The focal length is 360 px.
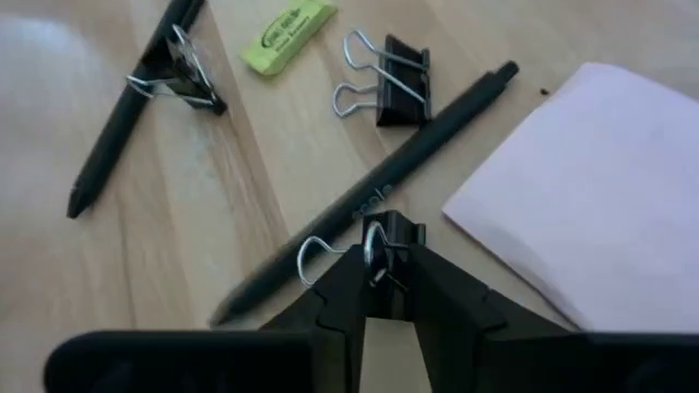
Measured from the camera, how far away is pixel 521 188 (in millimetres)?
117

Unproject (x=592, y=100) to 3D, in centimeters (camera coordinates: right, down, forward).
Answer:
(8.3, -3.4, 12.0)

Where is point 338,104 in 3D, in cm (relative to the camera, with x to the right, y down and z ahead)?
(-0.6, -4.0, 15.0)

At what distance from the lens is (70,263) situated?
0.515ft

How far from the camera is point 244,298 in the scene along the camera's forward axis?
12.8 cm

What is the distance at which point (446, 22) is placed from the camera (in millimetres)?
151

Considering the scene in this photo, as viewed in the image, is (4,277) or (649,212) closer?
(649,212)

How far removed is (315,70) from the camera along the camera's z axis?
15.9 cm

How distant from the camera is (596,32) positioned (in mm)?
132

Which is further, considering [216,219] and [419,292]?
[216,219]

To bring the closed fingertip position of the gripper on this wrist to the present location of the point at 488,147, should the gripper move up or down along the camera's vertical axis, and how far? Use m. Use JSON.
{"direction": "up", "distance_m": 0.037}

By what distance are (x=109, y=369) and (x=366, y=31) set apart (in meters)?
0.158

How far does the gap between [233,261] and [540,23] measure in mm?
154

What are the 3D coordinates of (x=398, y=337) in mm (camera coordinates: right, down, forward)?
(15, 45, 114)

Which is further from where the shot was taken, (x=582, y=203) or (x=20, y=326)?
(x=20, y=326)

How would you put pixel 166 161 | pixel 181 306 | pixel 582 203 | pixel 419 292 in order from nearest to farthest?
pixel 419 292, pixel 582 203, pixel 181 306, pixel 166 161

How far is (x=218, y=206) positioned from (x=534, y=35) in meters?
0.145

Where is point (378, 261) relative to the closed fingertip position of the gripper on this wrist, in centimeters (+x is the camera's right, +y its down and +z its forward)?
(-0.3, 0.0, -0.5)

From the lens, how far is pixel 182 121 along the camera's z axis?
16.9 cm

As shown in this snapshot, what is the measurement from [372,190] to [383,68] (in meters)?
0.046

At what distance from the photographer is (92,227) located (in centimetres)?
16.1

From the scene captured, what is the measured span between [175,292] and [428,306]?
4.13 inches

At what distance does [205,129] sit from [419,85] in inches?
3.88

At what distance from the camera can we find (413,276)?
0.314ft

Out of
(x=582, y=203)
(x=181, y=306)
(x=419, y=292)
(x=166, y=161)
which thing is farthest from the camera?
(x=166, y=161)

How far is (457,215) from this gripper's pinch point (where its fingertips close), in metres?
0.030

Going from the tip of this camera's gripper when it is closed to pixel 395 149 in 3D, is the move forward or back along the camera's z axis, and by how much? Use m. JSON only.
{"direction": "forward", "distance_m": 0.027}
